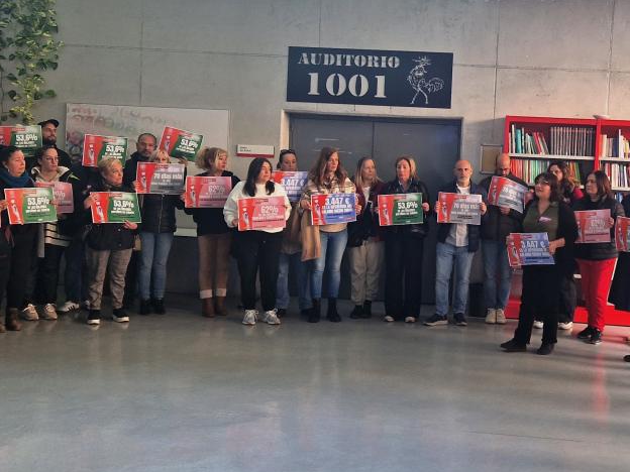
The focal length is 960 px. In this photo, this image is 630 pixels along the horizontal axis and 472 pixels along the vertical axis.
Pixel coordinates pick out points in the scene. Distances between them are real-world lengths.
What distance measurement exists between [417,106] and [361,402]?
4.82 m

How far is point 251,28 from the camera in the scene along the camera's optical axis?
9.98m

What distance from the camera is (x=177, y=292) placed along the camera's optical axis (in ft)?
33.4

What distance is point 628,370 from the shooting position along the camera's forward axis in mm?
6861

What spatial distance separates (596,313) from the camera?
7977 mm

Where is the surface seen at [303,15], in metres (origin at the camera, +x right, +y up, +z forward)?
(-0.11, 2.25, 9.91)

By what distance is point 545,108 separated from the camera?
952 cm

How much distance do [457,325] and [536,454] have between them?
4.02 metres

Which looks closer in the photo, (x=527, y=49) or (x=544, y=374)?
(x=544, y=374)

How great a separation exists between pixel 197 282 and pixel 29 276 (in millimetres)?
2498

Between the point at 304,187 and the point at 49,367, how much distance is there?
2.97 meters

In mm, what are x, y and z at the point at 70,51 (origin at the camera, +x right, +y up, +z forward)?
(-2490, 1885, 10172)

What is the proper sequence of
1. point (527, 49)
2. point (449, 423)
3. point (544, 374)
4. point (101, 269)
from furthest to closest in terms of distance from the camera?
1. point (527, 49)
2. point (101, 269)
3. point (544, 374)
4. point (449, 423)

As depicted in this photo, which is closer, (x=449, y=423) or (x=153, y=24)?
(x=449, y=423)

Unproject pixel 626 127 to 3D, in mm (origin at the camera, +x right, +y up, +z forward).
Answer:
(3085, 1081, 9295)

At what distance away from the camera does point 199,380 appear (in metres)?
6.12

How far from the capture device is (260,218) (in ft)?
26.7

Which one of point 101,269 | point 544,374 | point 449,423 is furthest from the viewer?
point 101,269

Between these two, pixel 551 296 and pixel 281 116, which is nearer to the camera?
pixel 551 296

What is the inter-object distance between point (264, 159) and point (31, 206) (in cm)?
185

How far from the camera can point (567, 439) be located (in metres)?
4.96

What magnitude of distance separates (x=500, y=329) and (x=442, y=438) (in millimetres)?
3755

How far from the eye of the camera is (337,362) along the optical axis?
22.3 feet
